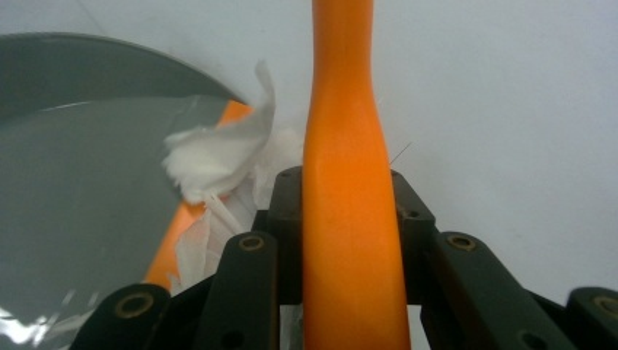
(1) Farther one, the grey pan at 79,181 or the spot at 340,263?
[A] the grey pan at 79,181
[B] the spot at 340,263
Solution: A
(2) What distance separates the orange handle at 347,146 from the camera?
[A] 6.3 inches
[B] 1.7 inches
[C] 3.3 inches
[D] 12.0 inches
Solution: C
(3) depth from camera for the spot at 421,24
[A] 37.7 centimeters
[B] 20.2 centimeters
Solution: B
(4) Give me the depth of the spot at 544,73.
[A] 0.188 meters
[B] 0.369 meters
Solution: A
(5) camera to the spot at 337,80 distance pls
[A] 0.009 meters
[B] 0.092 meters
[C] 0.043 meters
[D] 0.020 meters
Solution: B
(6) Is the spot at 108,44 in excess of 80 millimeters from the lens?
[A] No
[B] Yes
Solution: B
